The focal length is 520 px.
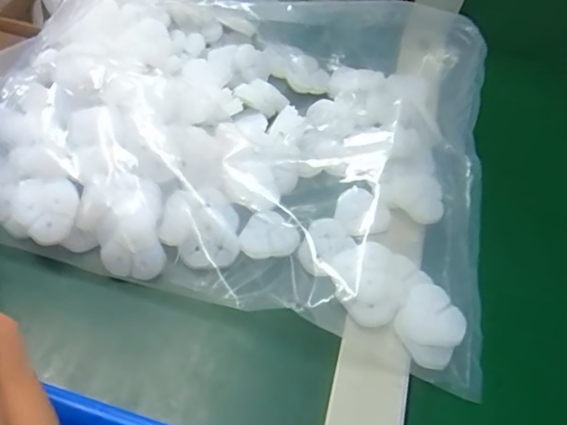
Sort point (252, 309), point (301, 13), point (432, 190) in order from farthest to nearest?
point (301, 13), point (432, 190), point (252, 309)

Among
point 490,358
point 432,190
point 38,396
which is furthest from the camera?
point 490,358

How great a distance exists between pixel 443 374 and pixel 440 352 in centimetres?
1.2

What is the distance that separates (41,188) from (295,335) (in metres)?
0.176

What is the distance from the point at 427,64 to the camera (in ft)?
1.464

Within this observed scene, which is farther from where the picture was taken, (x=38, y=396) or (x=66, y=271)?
(x=66, y=271)

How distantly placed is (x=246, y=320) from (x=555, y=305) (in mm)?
567

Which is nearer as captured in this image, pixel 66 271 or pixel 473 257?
pixel 66 271

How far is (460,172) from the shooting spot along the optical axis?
0.370 m

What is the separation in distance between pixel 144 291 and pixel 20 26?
2.226 ft

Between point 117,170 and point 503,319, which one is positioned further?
point 503,319

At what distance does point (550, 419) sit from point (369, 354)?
1.788 ft

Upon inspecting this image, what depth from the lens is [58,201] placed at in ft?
0.989

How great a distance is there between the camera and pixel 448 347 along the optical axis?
307mm

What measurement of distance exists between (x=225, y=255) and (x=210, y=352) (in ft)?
0.195

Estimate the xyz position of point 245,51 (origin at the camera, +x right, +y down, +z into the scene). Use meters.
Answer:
(-0.033, -0.132, 0.426)

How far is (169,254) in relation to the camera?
12.51 inches

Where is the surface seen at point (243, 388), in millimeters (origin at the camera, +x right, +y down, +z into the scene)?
(-25, 104, 307)

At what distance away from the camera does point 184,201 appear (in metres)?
0.327

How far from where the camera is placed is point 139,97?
0.311m

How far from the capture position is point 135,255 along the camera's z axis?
0.298m

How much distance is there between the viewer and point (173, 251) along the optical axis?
318mm

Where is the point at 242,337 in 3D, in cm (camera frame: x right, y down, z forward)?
(-2.5, 7.3, 30.2)
